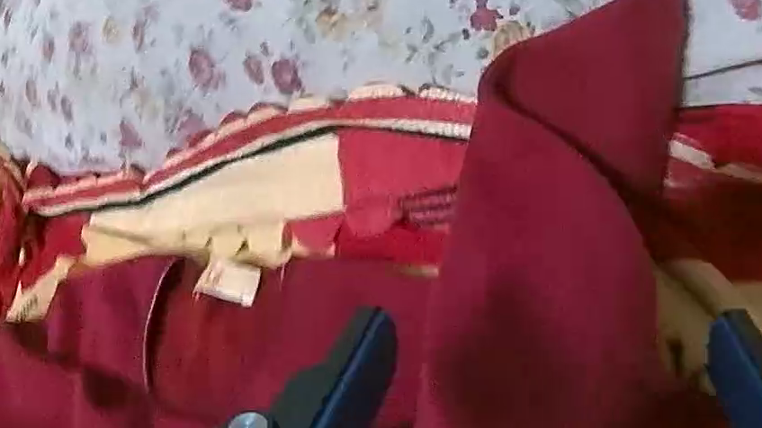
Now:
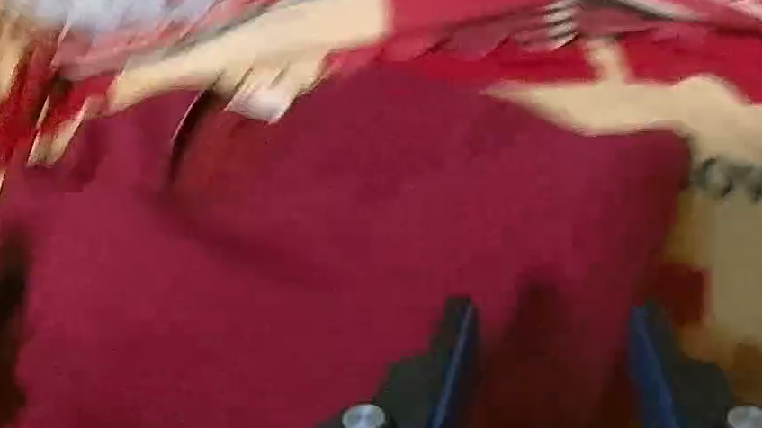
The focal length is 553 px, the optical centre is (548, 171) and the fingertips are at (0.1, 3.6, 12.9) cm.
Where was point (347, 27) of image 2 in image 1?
[302, 195]
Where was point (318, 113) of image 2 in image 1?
[286, 297]
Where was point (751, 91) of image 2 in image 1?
[743, 268]
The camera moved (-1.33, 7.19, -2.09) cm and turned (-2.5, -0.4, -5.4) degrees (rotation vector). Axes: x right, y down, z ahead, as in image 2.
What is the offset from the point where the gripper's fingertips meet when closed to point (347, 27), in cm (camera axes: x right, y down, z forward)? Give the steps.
In image 1: (302, 195)
Lens distortion: too large to triangulate
Estimated depth ≈ 30.1 cm
Right of the camera ≈ -11.8 cm
Down from the camera ≈ -8.4 cm
Offset = (right, down, depth) - fingertips = (-11.8, -8.4, 30.1) - (0.1, 3.6, 12.9) = (-11.9, -12.0, 17.2) cm
Would the fingertips close on that exact spot? no
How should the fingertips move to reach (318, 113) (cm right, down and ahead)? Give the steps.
In image 1: (286, 297)
Lens distortion: too large to triangulate
Estimated depth ≈ 25.1 cm
Right of the camera ≈ -11.2 cm
Down from the camera ≈ -2.8 cm
Offset = (right, down, depth) - fingertips = (-11.2, -2.8, 25.1) - (0.1, 3.6, 12.9) = (-11.3, -6.4, 12.2) cm
Would the fingertips close on that exact spot? no
